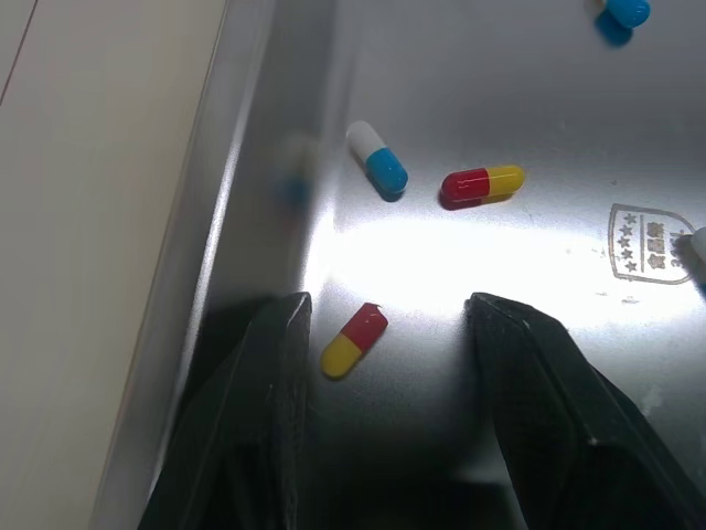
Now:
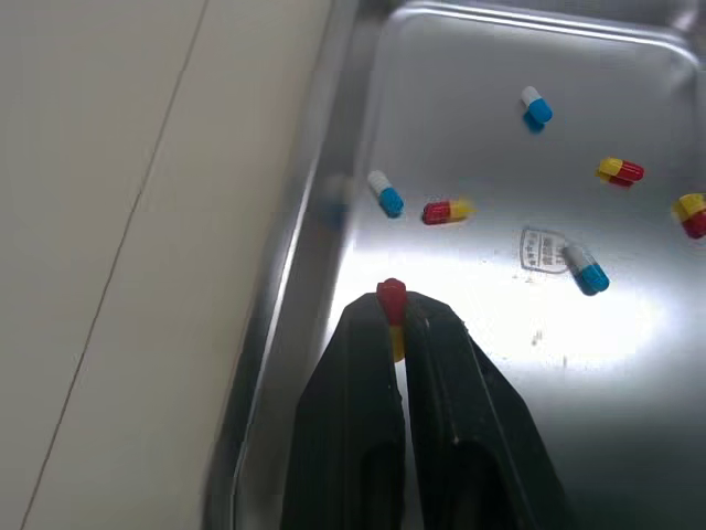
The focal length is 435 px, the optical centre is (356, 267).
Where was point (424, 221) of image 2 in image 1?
[443, 203]
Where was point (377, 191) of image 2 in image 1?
[362, 156]
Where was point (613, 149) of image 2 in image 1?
out of view
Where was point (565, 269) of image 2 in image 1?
[688, 277]
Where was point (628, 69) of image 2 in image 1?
out of view
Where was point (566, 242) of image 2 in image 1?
[687, 227]
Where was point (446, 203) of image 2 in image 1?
[481, 173]
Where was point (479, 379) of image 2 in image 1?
on the gripper
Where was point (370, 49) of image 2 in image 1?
out of view
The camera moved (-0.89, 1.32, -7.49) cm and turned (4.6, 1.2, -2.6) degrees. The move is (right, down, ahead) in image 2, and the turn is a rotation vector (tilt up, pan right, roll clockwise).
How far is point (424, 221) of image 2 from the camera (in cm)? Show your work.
In image 1: (443, 203)
Lens distortion: small
Corrected for the turn = (443, 203) rotated by (-4.6, -1.2, 2.6) degrees = (435, 242)
Shift in y = 242 - 221 = 21 px
Pixels from centre = 242 - 267 = -25 px
Depth = (focal length × move down - pixels from centre × move ahead) / shift = (435 × 1.32 - (-25) × (-7.49)) / 21 = (574.2 - 187.25) / 21 = 386.95 / 21 = 18.4 cm
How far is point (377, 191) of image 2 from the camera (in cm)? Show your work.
In image 1: (362, 156)
Lens distortion: small
Corrected for the turn = (362, 156) rotated by (-4.6, -1.2, 2.6) degrees = (357, 193)
Shift in x = 357 - 377 = -20 px
Pixels from centre = 357 - 356 = 1 px
Depth = (focal length × move right - pixels from centre × move ahead) / shift = (435 × (-0.89) - 1 × (-7.49)) / (-20) = (-387.15 - (-7.49)) / (-20) = -379.66 / (-20) = 19.0 cm
